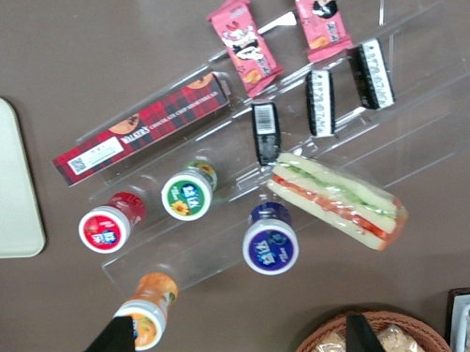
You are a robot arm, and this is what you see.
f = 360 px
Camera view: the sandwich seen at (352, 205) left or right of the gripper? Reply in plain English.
The sandwich seen at (352, 205) lies to the gripper's right.

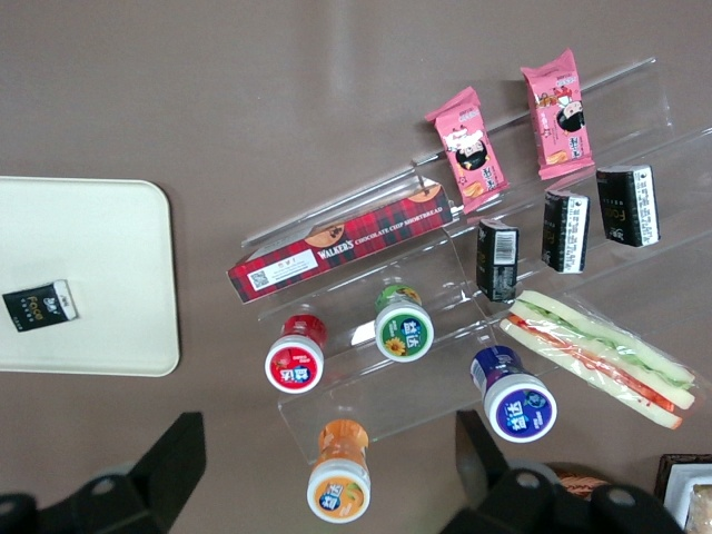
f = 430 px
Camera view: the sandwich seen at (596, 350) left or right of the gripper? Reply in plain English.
The sandwich seen at (596, 350) lies to the gripper's right.

